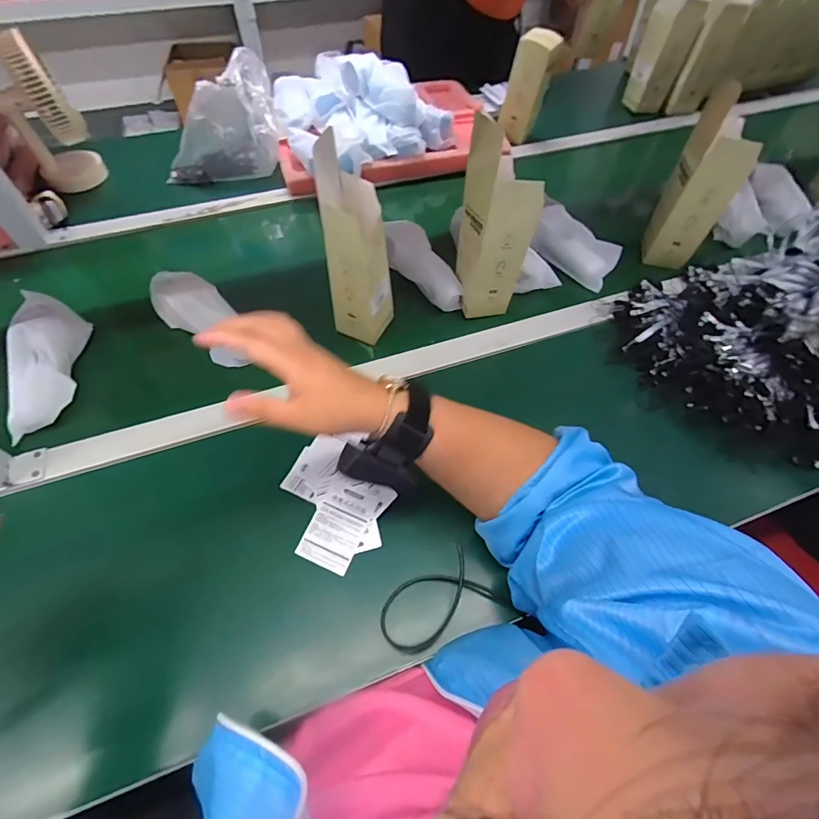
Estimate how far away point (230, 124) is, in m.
0.701
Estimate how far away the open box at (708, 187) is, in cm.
60.2
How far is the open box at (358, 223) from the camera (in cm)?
49.8
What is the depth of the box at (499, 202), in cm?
52.8
